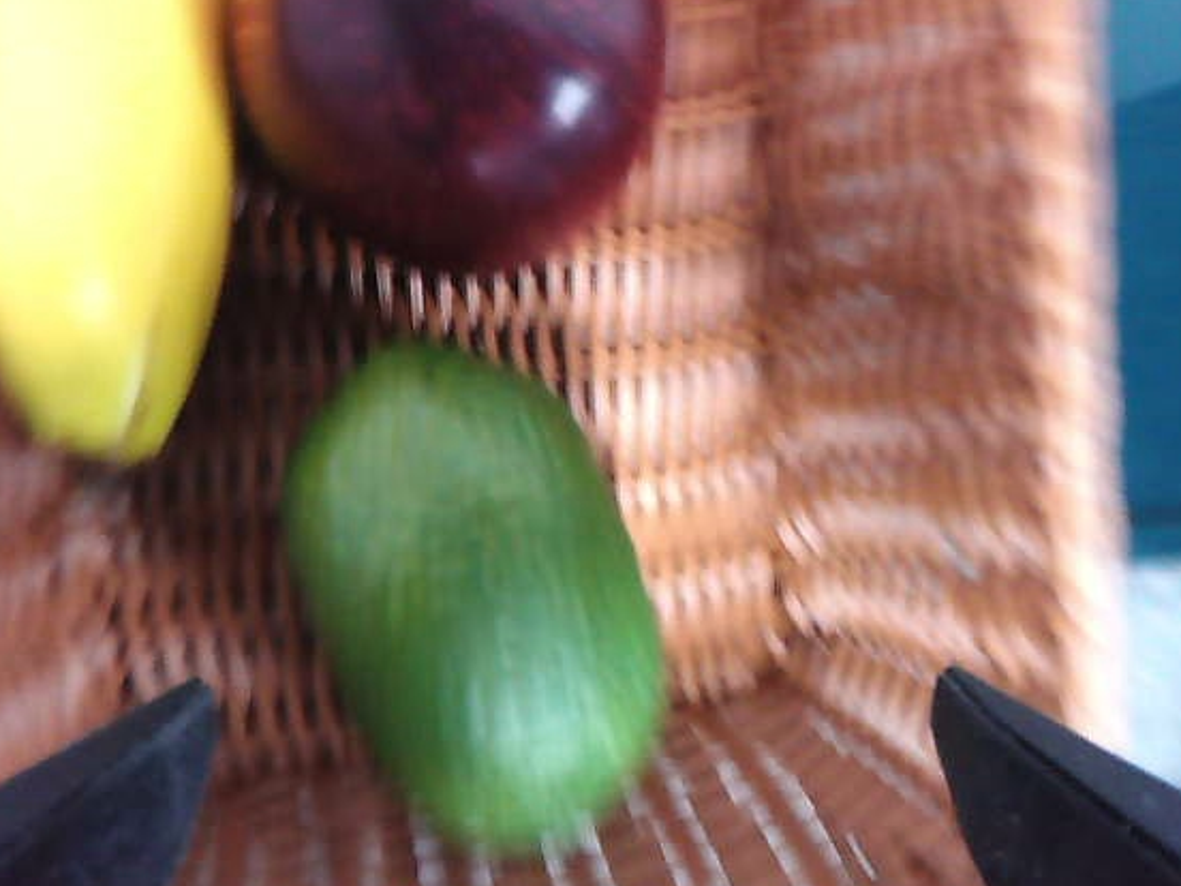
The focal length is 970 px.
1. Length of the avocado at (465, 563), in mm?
83 millimeters.
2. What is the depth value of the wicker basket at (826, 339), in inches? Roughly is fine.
7 inches.
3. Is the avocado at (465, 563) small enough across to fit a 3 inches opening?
Yes.
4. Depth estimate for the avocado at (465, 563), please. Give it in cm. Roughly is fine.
14 centimeters.
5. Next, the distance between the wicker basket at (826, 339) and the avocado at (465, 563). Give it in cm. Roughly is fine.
9 centimeters.
